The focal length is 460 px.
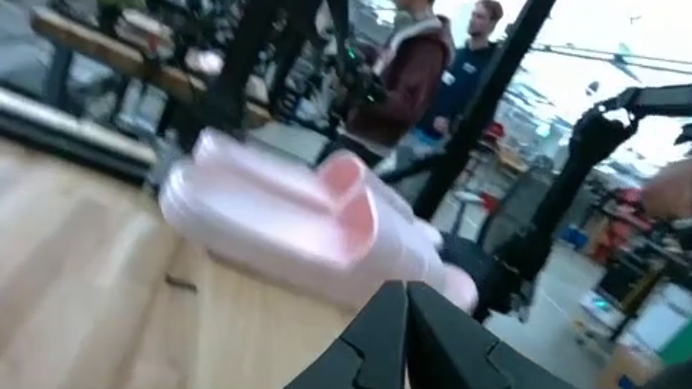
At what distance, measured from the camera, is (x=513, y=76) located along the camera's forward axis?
0.680 meters

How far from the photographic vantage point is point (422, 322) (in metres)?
0.080

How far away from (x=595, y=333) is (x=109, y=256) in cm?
345.3

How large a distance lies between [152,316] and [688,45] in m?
4.557

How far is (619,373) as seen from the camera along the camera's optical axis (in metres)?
2.410

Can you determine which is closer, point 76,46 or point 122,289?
point 122,289

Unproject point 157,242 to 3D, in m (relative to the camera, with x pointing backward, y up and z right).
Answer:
(-0.560, -0.058, -0.223)

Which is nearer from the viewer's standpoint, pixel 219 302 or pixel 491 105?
pixel 219 302

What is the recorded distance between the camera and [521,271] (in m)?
0.882

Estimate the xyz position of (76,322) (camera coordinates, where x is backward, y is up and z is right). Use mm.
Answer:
(-389, -107, -224)

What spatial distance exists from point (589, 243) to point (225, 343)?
12.433 ft

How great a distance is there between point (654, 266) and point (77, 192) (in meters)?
3.317

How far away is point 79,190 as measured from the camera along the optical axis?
0.593m

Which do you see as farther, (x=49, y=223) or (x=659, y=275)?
(x=659, y=275)

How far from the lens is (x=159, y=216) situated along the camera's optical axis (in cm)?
62.2

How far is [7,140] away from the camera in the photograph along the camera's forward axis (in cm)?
62.6

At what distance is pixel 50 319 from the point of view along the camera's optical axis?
1.243ft
